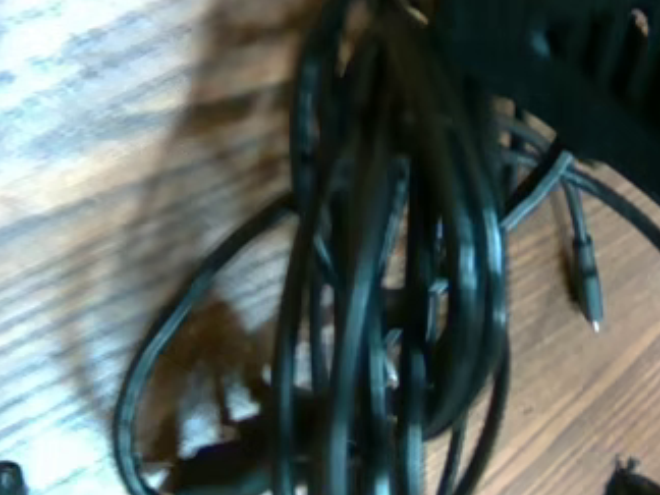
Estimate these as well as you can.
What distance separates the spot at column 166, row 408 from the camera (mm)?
about 162 mm
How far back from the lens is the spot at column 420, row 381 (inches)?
about 4 in
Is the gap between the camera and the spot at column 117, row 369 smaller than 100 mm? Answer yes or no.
no
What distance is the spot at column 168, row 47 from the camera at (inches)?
about 5 in
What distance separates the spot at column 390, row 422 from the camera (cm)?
about 11 cm
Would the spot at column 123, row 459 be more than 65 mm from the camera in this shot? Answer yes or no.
yes
